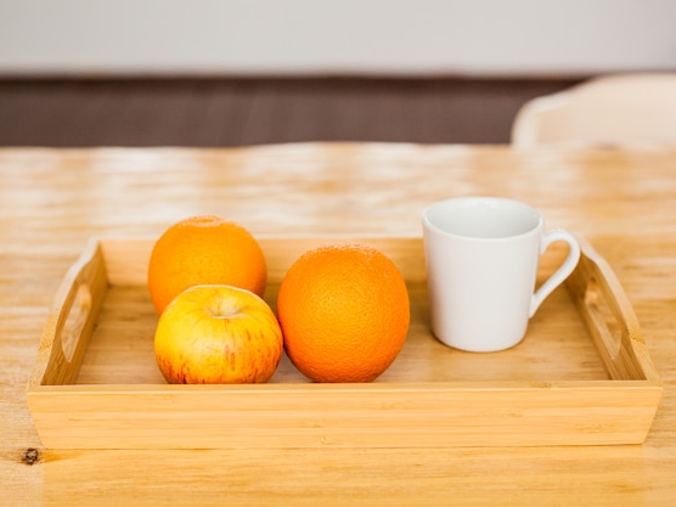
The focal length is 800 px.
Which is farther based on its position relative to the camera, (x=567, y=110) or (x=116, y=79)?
(x=116, y=79)

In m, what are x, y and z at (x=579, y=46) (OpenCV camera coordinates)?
(1.11, -0.95, 3.71)

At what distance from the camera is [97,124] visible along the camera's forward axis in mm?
3421

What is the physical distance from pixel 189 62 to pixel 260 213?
2.96m

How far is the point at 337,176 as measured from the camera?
1144 millimetres

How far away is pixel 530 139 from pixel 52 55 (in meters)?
3.04

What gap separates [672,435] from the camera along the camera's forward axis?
2.00ft

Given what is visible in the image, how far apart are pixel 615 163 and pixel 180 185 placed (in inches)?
24.8

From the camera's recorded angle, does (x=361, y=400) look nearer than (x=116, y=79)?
Yes

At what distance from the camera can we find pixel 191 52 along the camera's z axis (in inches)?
149

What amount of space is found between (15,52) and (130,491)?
3.66m

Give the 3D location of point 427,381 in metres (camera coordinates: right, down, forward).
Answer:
(0.07, 0.11, 0.67)

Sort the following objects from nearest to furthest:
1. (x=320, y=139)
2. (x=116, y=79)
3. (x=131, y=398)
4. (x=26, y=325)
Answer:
1. (x=131, y=398)
2. (x=26, y=325)
3. (x=320, y=139)
4. (x=116, y=79)

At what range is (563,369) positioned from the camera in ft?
2.27

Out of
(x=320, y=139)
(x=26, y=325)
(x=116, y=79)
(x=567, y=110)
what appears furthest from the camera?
(x=116, y=79)

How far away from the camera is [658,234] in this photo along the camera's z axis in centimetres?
96

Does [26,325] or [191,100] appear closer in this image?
[26,325]

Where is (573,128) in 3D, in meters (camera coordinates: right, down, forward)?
(0.41, -0.22, 1.39)

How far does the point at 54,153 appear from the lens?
4.04 ft

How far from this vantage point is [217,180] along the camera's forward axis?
1.13 m

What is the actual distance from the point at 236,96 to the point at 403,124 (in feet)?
2.76

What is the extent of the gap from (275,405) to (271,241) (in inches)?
10.9

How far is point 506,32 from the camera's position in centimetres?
369
